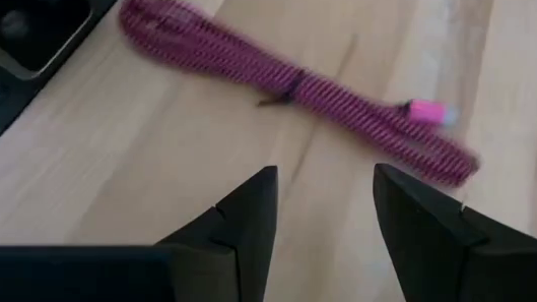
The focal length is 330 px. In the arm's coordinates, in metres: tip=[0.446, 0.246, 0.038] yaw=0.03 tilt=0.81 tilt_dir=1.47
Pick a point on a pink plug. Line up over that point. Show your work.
Pink plug: at (427, 112)
Spot straight below the gripper: (307, 197)
Error right in the picture ≈ 0.058 m
Error up in the picture ≈ 0.041 m
Picture right, in the arm's axes = (cos(yaw), sin(yaw)) = (cos(0.03), sin(0.03)) = (1.000, 0.030)
Picture up, in the arm's axes = (-sin(yaw), cos(yaw)) = (-0.030, 1.000)
Move = error right × picture right + error up × picture up = 0.058 × (1.000, 0.030) + 0.041 × (-0.030, 1.000) = (0.057, 0.043) m
New position = tip + move = (0.446, 0.246) + (0.057, 0.043) = (0.503, 0.289) m
Length of the move = √(0.057² + 0.043²) = 0.071 m
Lined up already (within 0.02 m)? 0.071 ≥ 0.02, so no
